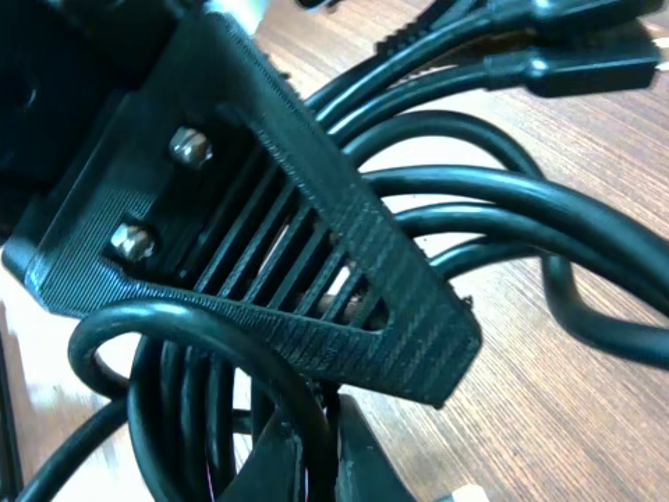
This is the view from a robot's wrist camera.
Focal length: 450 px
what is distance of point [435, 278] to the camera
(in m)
Close to 0.078 metres.
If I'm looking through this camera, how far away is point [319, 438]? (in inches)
Approximately 3.1 inches.
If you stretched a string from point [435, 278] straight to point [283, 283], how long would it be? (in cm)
The distance is about 2.7 centimetres.
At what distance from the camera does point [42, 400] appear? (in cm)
43.9 centimetres.
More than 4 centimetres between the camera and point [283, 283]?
Yep
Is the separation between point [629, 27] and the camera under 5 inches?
Yep
